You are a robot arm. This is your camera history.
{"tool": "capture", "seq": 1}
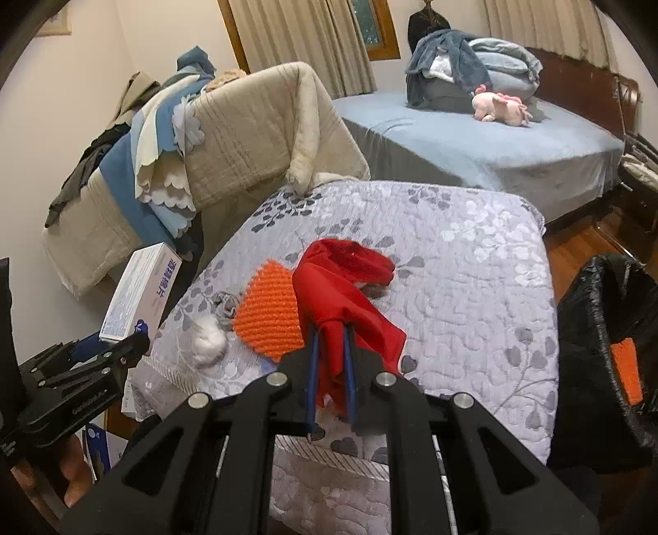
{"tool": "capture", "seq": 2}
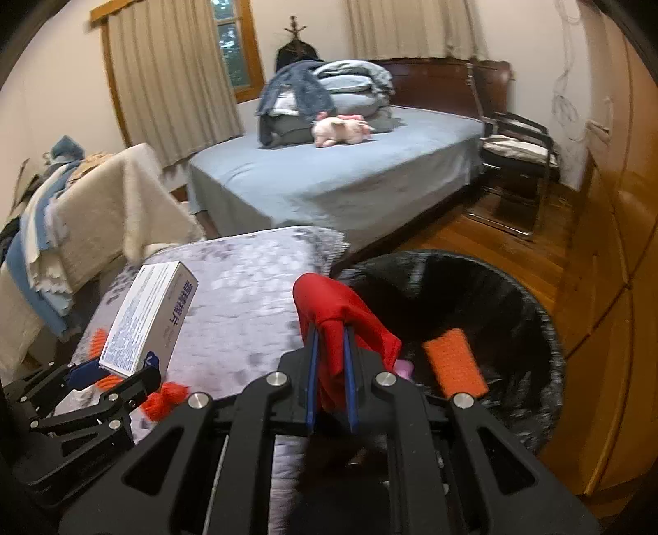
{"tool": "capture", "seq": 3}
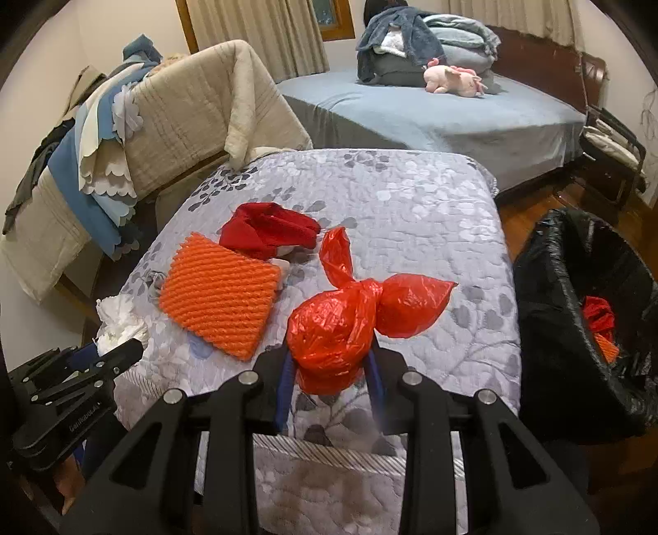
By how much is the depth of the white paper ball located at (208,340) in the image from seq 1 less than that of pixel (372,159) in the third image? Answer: 136 millimeters
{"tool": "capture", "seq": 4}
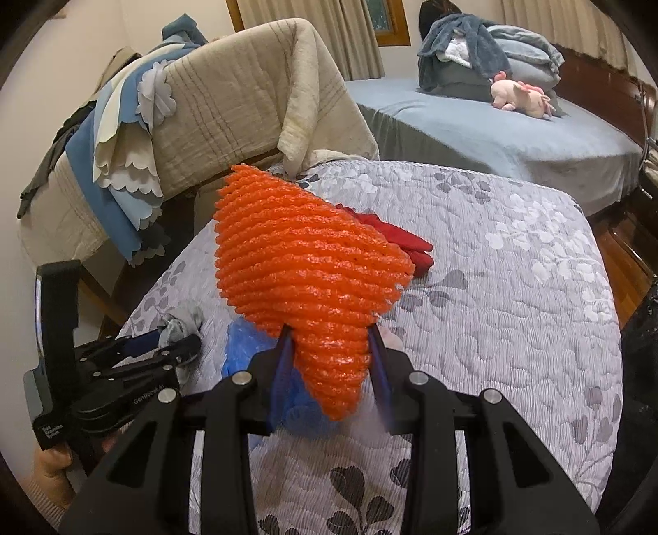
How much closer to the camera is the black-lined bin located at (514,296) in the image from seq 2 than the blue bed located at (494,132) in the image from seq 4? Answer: 199 millimeters
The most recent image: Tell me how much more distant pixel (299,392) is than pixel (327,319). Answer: 45 millimeters
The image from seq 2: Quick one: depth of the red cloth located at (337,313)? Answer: 117 millimeters
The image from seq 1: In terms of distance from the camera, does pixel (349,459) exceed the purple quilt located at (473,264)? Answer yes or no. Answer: no
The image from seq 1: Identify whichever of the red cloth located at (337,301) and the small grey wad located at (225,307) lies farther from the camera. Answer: the small grey wad
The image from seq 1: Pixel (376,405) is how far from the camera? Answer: 68 millimeters
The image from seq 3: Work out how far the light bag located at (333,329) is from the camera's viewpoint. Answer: 98 millimeters
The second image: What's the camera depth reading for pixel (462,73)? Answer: 1451 millimeters
